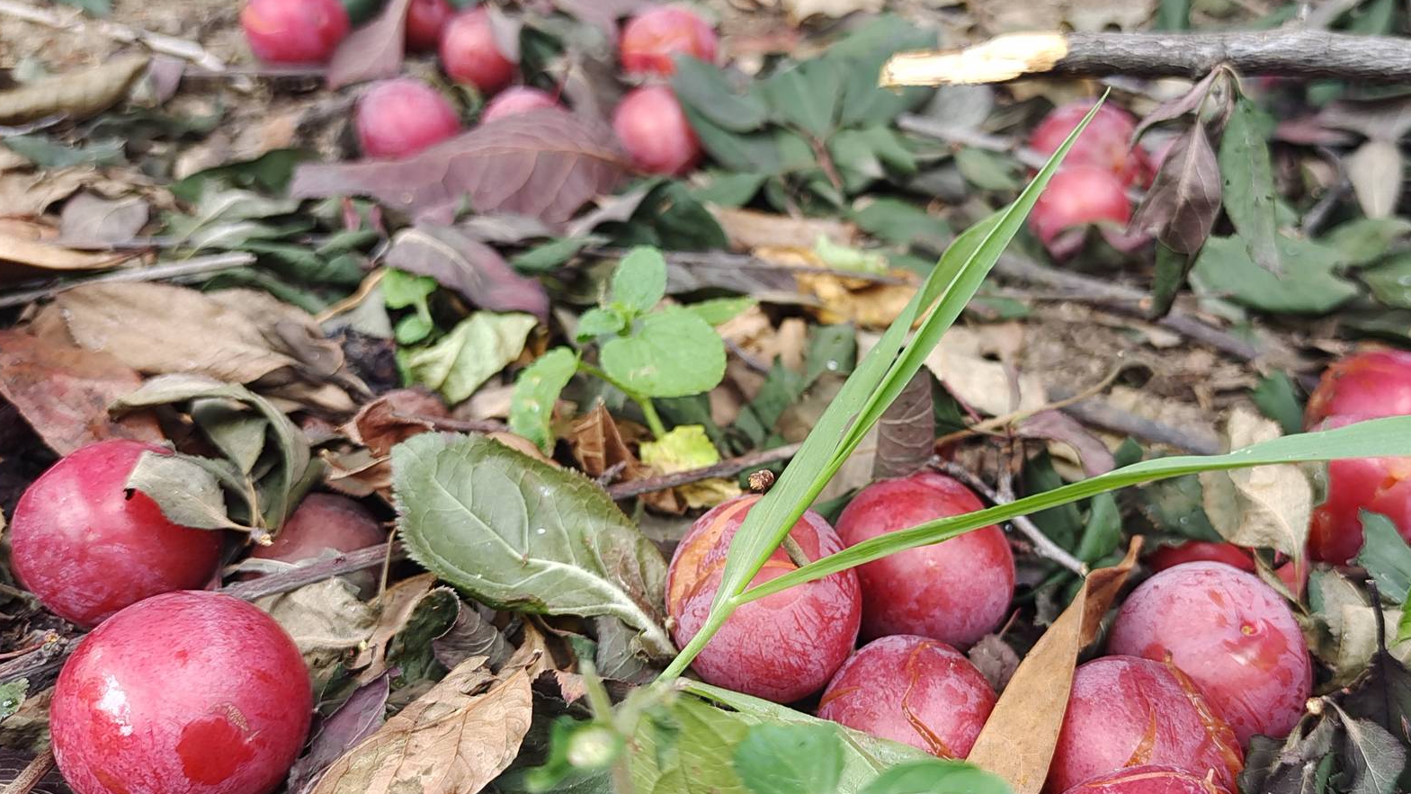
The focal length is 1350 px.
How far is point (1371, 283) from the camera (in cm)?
40.2
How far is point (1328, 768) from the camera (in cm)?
25.3
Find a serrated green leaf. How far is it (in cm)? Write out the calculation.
Pixel: (526, 533)
Edge pixels: (392, 465), (662, 604)
Span in pixels = √((662 − 392)² + (604 − 465)²) = 304 px
Physical span ≈ 6.1 cm
Distance from the camera = focal length × physical span / span in pixels = 1350 × 6.1 / 304 = 27.1 cm
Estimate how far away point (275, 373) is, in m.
0.325
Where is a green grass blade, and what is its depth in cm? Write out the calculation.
Pixel: (867, 394)
Edge pixels: (665, 675), (1096, 107)
Span in pixels = √((1096 − 665)² + (675 − 107)²) = 713 px
Physical span ≈ 12.0 cm
Distance from the camera = focal length × physical span / span in pixels = 1350 × 12.0 / 713 = 22.7 cm
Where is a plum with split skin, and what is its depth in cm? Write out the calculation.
Pixel: (180, 709)
Edge pixels: (54, 759), (304, 664)
Span in pixels = √((304 − 54)² + (759 − 664)²) = 267 px
Physical span ≈ 4.7 cm
Distance from the camera = focal length × physical span / span in pixels = 1350 × 4.7 / 267 = 23.8 cm
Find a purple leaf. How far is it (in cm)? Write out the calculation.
Pixel: (484, 170)
Edge pixels: (292, 189), (621, 158)
Span in pixels = √((621 − 292)² + (189 − 158)²) = 330 px
Physical span ≈ 9.9 cm
Distance from the camera = focal length × physical span / span in pixels = 1350 × 9.9 / 330 = 40.5 cm
